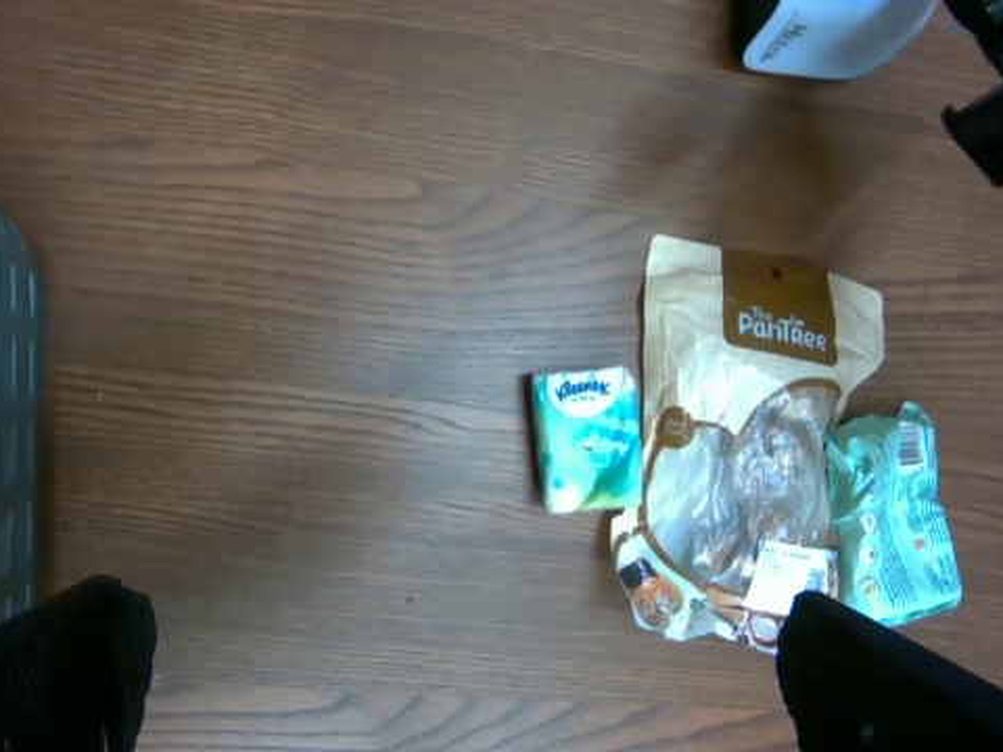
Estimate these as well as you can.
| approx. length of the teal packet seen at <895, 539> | 118 millimeters |
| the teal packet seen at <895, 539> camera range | 392 millimeters |
